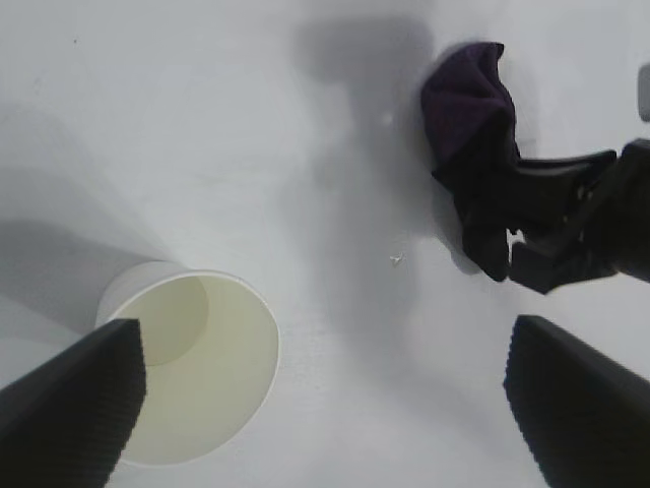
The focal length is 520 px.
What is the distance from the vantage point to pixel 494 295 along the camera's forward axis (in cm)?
36.3

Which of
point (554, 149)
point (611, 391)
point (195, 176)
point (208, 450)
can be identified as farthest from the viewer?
point (554, 149)

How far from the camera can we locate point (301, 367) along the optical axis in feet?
0.980

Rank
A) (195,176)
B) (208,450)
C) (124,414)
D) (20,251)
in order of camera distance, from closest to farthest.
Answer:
(124,414) → (208,450) → (20,251) → (195,176)

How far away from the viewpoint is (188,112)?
25.2cm

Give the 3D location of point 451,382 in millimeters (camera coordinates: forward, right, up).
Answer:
(355, 81, -103)

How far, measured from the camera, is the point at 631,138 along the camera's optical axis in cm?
40.2

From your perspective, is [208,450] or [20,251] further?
[20,251]

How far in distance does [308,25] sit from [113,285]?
162 millimetres

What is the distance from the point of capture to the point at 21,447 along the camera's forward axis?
0.252 feet

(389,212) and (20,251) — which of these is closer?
(20,251)

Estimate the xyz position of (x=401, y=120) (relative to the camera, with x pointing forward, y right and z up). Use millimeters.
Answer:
(310, 41, 65)

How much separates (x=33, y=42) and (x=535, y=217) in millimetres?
248

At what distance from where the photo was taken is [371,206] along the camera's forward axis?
30.8cm

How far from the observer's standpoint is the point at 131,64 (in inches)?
9.37

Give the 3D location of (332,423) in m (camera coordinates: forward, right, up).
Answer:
(0.313, 0.001, -0.115)

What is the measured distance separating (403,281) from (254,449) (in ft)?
0.426

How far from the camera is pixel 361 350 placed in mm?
317

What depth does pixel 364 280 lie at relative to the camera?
0.312 metres

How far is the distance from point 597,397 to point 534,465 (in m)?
0.369

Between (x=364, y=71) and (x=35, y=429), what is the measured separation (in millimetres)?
253

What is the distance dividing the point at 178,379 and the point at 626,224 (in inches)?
8.36

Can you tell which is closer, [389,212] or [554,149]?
[389,212]
